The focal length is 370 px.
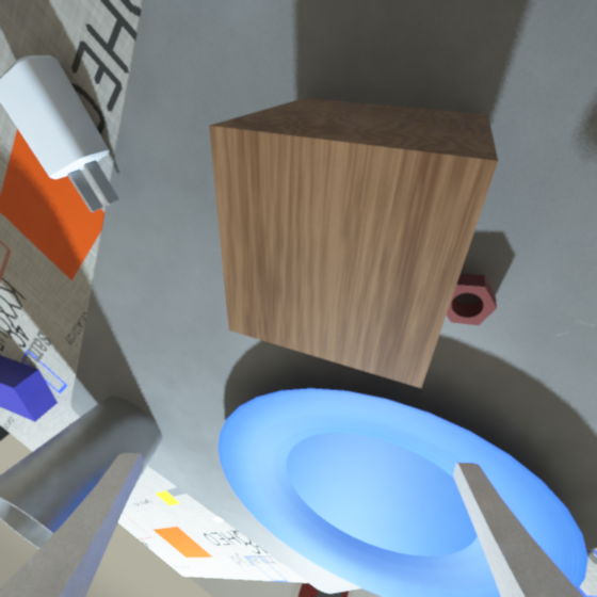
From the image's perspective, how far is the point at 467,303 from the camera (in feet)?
0.45

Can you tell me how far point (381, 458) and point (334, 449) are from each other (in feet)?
0.09

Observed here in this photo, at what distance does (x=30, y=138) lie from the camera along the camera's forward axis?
152mm

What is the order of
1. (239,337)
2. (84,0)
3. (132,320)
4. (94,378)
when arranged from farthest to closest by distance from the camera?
(94,378) → (132,320) → (239,337) → (84,0)

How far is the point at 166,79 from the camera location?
13.4 centimetres

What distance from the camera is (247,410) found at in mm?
202

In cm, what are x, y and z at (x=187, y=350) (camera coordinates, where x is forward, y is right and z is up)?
(21.9, -6.7, -3.1)

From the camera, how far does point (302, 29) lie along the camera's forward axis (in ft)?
0.36

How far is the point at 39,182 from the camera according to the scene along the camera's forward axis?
0.19m

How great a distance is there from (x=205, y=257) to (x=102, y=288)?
85 millimetres

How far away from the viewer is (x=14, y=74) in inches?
5.41

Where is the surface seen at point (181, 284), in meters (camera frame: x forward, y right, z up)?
(0.190, -0.061, 0.007)

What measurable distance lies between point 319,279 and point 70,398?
32.7 centimetres

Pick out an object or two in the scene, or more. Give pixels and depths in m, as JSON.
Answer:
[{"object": "plate", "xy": [383, 491], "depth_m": 0.214}, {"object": "nut", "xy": [474, 309], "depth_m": 0.133}, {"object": "cup", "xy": [73, 467], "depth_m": 0.232}, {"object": "block", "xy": [349, 226], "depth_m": 0.077}, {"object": "plug", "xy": [57, 125], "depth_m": 0.143}]

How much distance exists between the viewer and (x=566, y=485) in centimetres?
16.6

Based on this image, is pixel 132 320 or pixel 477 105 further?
pixel 132 320

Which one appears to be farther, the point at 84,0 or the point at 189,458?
the point at 189,458

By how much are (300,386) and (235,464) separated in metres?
0.09
